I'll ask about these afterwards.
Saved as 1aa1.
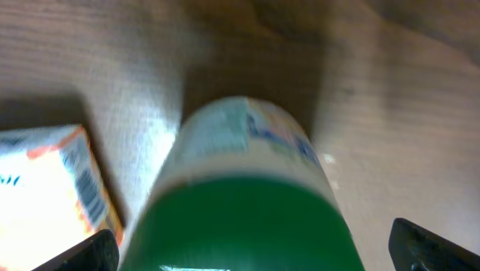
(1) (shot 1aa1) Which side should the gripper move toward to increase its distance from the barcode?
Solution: right
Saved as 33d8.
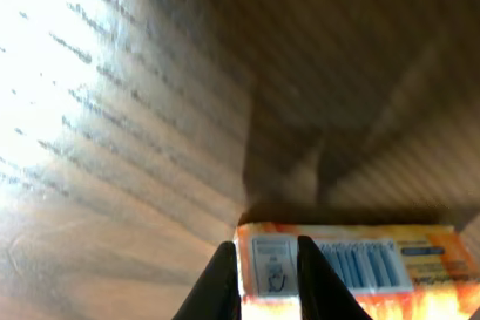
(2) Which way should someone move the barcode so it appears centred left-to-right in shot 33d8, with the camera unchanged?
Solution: left
